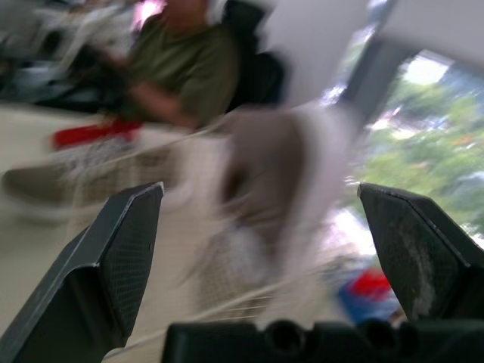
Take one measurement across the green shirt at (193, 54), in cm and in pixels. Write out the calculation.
True size: about 25.4 cm
Opposite edges: (166, 92), (216, 25)
Size in the image = sqrt((216 - 166)^2 + (92 - 25)^2) = 84 px
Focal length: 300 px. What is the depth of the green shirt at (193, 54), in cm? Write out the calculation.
Distance from the camera = focal length * true size / size in the image = 300 * 25.4 / 84 = 90.7 cm
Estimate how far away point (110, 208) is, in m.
0.075
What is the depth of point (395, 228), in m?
0.081
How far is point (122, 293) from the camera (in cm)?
6.9
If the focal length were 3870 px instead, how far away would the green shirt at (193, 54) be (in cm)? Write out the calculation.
Distance from the camera = focal length * true size / size in the image = 3870 * 25.4 / 84 = 1170.2 cm
